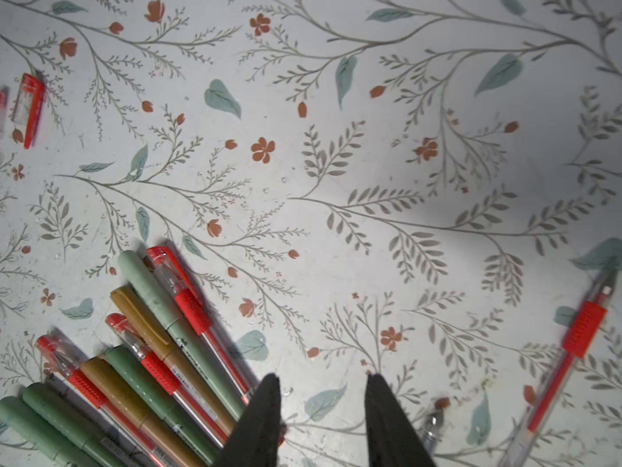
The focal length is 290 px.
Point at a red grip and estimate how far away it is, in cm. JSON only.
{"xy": [153, 365], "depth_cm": 19.4}
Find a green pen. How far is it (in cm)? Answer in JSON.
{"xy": [40, 398], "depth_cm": 20.6}
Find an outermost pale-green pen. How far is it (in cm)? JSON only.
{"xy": [150, 291], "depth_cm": 19.6}
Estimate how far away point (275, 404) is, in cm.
7.8
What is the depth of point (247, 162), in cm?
20.0
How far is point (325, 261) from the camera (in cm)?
19.2
